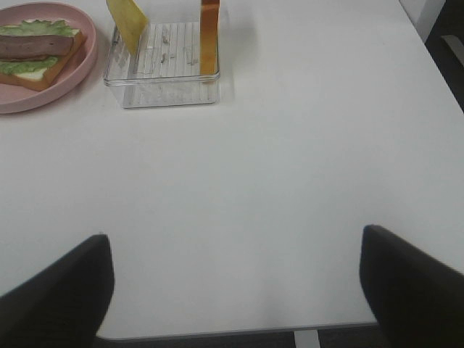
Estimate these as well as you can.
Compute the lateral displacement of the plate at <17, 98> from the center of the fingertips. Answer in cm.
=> 25.8 centimeters to the left, more or less.
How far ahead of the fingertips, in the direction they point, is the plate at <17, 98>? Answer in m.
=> Estimated 0.354 meters.
